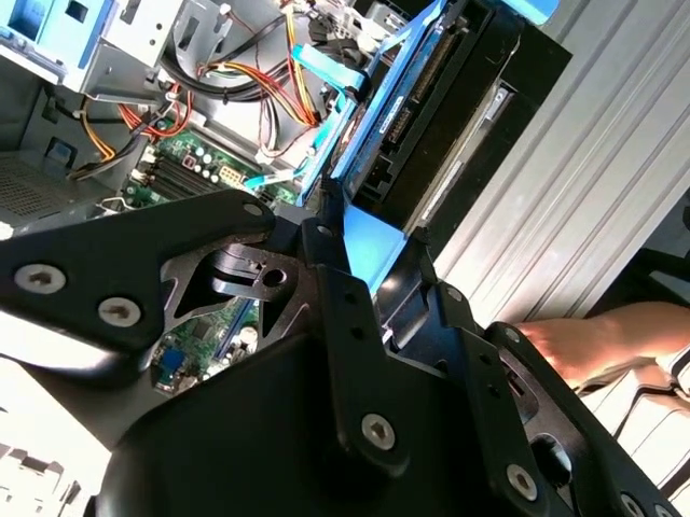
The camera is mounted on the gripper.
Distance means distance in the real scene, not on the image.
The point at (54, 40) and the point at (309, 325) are 10 inches apart.
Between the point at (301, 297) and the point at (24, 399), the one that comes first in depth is the point at (24, 399).
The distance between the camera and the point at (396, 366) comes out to 3 inches.
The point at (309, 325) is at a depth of 3 inches.
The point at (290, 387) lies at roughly 3 inches from the camera.
